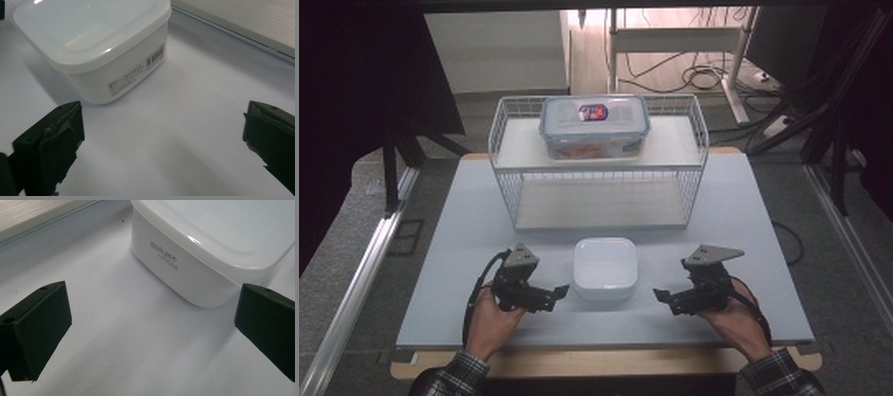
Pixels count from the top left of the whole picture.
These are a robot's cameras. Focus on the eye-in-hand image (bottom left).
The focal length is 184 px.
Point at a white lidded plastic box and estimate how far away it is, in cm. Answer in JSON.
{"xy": [218, 240], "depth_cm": 10.8}
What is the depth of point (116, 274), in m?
0.17
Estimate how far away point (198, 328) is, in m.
0.15
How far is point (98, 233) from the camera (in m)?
0.19
